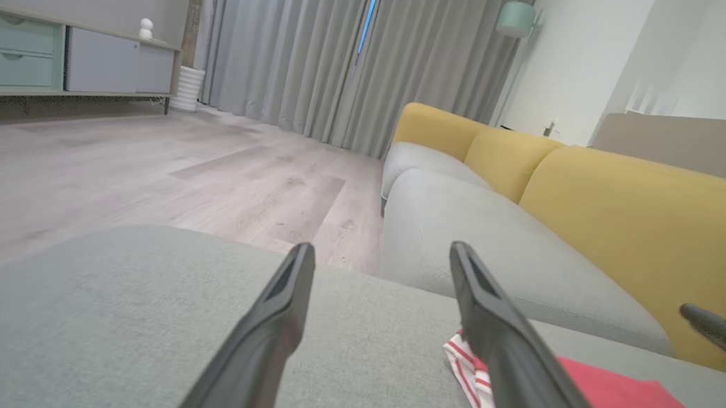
Input: Depth of the spot at pixel column 569, row 233 from the viewer?
Output: I'd say 1.18 m.
Input: Report the point-to-point distance between the spot at pixel column 313, row 127 and the spot at pixel column 36, row 243.
Output: Roughly 3.02 m.
Input: So how far away from us is the spot at pixel column 633, row 5 in this picture?
Output: 1.74 m, roughly.
Input: What distance separates the spot at pixel column 313, row 127 from the camera?
Output: 3.74 m, roughly.
Input: Report the depth value at the spot at pixel column 305, row 84.
Output: 3.64 m or so.
